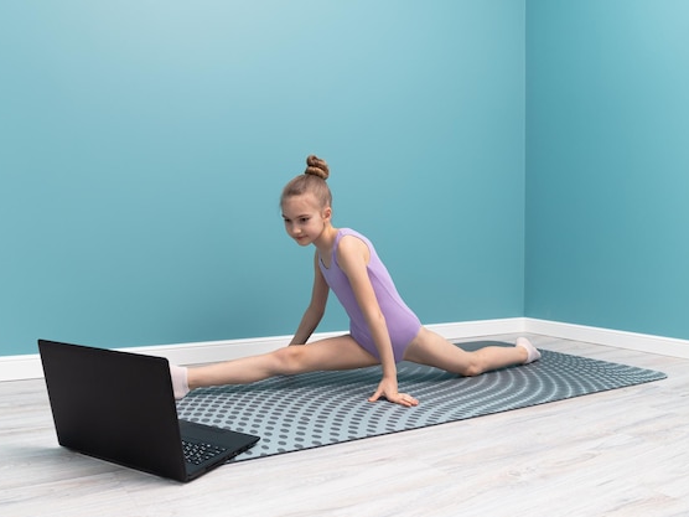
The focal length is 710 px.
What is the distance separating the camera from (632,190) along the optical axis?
2898 mm

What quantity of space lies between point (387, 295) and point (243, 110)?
1025 millimetres

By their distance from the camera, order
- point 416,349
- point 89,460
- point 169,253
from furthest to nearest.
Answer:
point 169,253 → point 416,349 → point 89,460

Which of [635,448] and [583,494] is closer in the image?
[583,494]

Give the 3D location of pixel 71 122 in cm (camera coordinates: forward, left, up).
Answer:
(244, 93, 46)

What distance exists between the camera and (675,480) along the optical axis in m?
1.35

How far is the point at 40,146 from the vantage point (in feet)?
7.84

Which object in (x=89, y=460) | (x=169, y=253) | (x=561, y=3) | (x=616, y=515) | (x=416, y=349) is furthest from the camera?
(x=561, y=3)

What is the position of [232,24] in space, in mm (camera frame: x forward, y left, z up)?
(2702, 423, 884)

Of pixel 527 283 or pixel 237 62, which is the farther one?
pixel 527 283

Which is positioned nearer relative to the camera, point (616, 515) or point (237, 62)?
point (616, 515)

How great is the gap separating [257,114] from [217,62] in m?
0.24

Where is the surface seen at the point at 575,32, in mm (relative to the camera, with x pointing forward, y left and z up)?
(3155, -1022, 998)

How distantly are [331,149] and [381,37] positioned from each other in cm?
55

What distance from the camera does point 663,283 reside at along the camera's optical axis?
2.78 m

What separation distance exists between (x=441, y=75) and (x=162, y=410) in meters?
2.32

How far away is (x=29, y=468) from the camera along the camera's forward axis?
146cm

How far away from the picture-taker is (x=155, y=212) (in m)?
2.57

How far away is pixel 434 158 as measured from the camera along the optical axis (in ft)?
10.4

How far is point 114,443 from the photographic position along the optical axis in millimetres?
1437

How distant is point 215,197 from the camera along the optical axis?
2.68 meters

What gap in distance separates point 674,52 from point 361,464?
213 cm

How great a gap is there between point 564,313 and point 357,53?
147 cm
